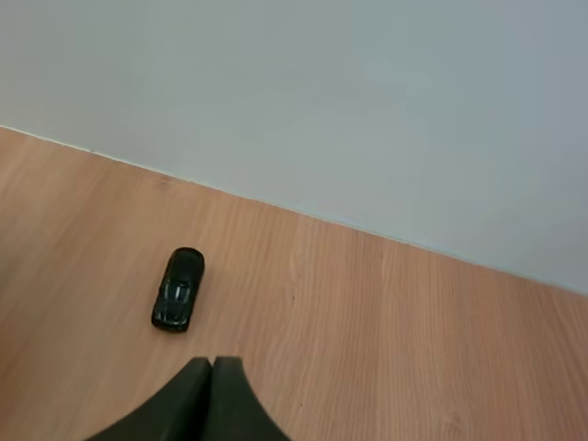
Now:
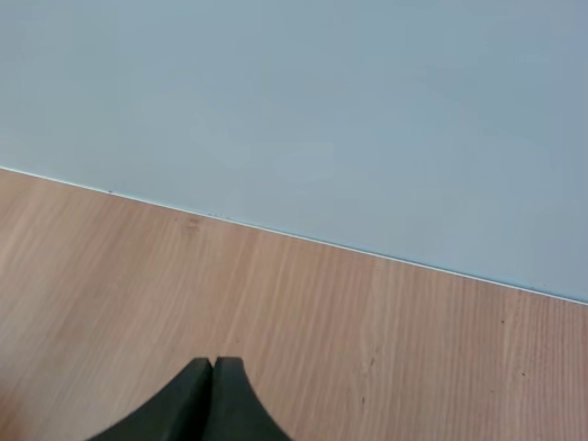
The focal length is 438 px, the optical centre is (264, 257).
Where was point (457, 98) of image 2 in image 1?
[360, 94]
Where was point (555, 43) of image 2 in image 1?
[409, 68]
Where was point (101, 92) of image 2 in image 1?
[119, 65]
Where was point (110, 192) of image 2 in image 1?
[93, 153]
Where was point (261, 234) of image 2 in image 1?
[217, 192]
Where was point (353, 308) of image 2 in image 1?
[285, 243]
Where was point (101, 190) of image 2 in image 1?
[84, 150]
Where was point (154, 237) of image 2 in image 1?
[132, 187]
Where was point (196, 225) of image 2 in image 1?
[167, 182]
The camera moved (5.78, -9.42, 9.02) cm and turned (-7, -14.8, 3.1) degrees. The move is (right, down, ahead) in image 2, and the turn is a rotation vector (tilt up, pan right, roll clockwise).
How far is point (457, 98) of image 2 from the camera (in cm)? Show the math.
Same point in image 1: (360, 94)
Lens distortion: small
Without the rotation = (360, 94) rotated by (7, 14.8, -3.1) degrees = (487, 0)
Disparity in y = 0 − 98 = -98 px
Pixels from centre = 0 − 257 = -257 px
Depth = (focal length × move down − pixels from centre × move ahead) ÷ disparity = (438 × (-9.42) − (-257) × 9.02) ÷ (-98) = (-4125.96 − (-2318.14)) ÷ (-98) = -1807.82 ÷ (-98) = 18.4 cm
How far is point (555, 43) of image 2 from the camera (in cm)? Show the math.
Same point in image 1: (409, 68)
Lens distortion: small
Without the rotation = (409, 68) rotated by (7, 14.8, -3.1) degrees = (551, -44)
Disparity in y = -44 − 43 = -87 px
Pixels from centre = -44 − 257 = -301 px
Depth = (focal length × move down − pixels from centre × move ahead) ÷ disparity = (438 × (-9.42) − (-301) × 9.02) ÷ (-87) = (-4125.96 − (-2715.02)) ÷ (-87) = -1410.94 ÷ (-87) = 16.2 cm
